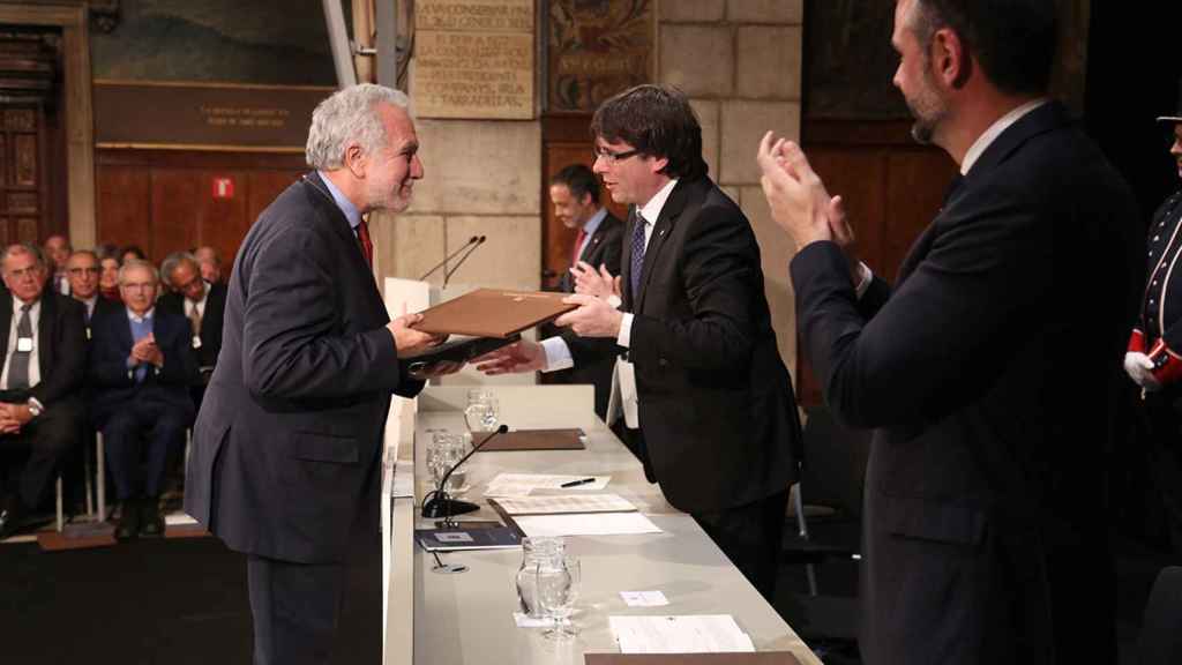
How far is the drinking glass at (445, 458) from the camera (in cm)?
311.3
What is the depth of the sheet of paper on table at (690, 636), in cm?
200.4
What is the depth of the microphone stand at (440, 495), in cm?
287.1
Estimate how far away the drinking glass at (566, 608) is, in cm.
205.7
